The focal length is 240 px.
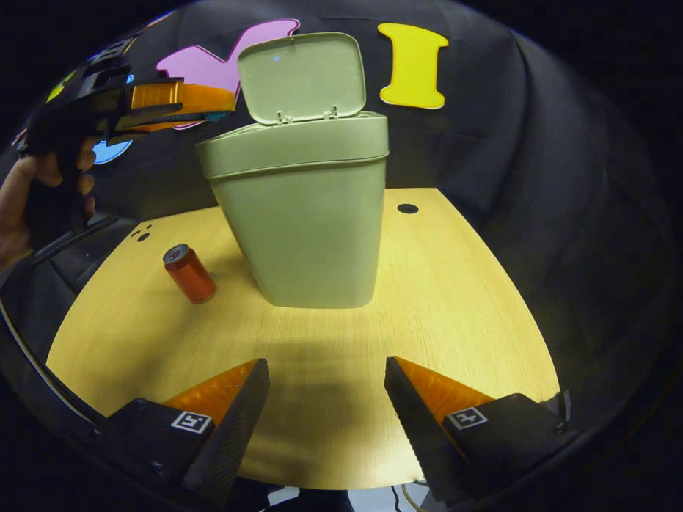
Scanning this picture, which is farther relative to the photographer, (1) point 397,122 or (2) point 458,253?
(1) point 397,122

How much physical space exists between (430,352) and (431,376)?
190mm

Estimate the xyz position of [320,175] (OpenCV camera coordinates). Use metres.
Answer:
(-0.017, -0.082, 0.202)

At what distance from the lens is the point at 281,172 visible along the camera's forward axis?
0.651 ft

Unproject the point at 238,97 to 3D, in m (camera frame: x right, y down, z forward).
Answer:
(-0.216, -0.407, 0.376)

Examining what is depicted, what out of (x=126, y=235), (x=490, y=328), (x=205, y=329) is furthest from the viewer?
(x=126, y=235)

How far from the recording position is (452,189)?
62.9 centimetres

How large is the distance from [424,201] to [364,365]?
0.486 m

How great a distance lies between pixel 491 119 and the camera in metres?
0.421

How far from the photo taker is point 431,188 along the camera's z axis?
2.104 ft

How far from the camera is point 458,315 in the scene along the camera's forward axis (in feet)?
1.038

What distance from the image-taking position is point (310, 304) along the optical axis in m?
0.344

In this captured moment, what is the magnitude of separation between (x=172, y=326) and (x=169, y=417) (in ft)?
1.203

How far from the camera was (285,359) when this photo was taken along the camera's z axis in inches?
11.15

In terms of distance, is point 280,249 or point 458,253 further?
point 458,253

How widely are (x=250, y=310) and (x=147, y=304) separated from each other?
0.266 m

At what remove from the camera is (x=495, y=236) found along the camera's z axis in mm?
669

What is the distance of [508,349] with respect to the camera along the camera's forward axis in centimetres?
25.5

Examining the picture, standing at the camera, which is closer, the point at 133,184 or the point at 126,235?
the point at 133,184

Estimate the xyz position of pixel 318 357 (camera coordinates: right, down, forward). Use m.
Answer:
(-0.028, 0.151, 0.285)

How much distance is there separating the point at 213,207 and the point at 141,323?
48.6cm

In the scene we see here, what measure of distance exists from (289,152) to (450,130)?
0.506m

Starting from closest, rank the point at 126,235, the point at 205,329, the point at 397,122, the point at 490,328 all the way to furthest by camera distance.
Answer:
1. the point at 490,328
2. the point at 205,329
3. the point at 397,122
4. the point at 126,235
